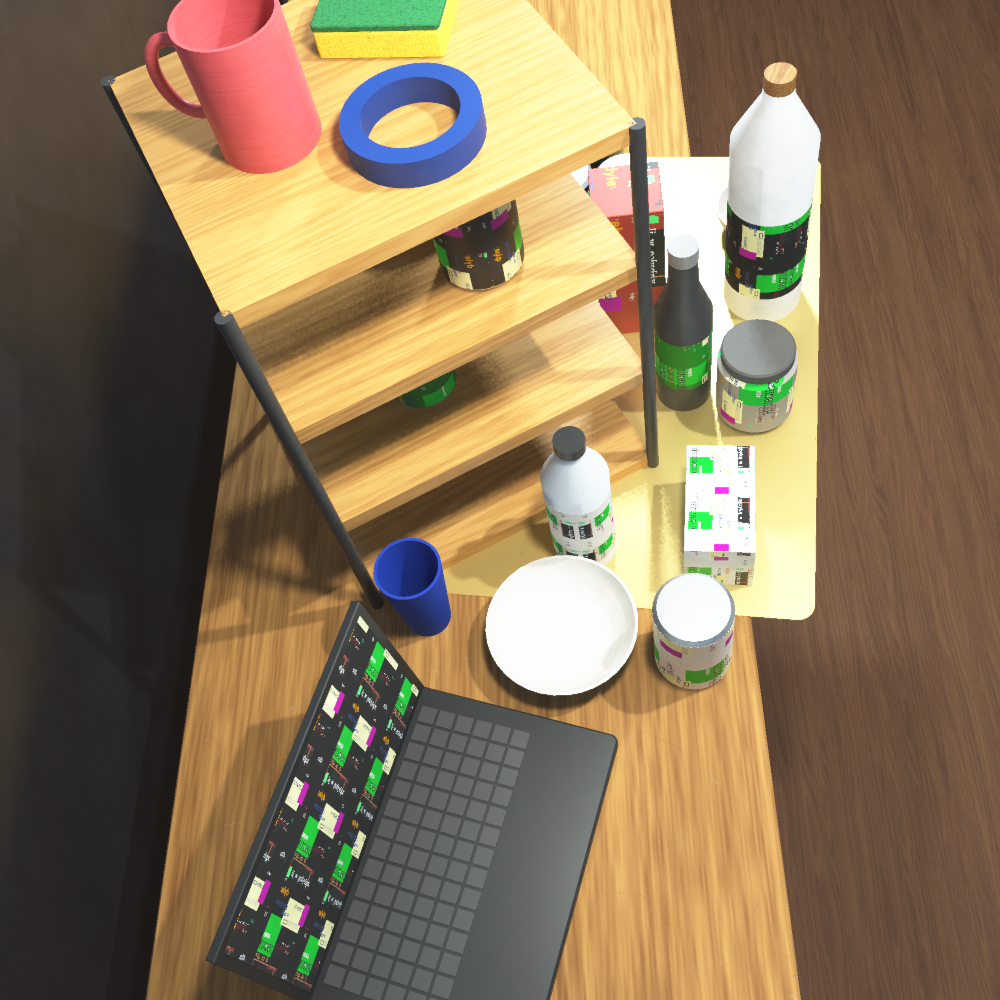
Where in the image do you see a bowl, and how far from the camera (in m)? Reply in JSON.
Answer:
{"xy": [561, 625], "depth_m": 1.144}

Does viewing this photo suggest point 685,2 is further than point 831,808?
Yes

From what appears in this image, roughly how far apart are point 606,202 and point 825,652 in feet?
3.230

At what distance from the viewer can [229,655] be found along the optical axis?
3.890 ft

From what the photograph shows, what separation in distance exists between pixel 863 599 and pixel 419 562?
1.042 m

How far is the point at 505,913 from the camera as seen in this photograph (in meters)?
1.003

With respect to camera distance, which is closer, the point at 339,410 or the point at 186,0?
the point at 186,0

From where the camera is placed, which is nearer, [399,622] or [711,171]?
[399,622]

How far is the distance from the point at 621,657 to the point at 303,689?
1.066ft

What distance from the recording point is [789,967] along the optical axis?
3.149 feet

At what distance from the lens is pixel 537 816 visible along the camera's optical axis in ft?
3.421

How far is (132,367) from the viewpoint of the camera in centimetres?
130.8

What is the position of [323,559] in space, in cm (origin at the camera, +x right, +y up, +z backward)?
(-19.1, -6.4, -122.9)

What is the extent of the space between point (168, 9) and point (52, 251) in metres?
0.537

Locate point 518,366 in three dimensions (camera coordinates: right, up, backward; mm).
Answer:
(18, 131, -1113)

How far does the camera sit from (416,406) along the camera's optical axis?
109.8cm

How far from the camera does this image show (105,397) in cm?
123.4

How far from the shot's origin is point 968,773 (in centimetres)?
173.7
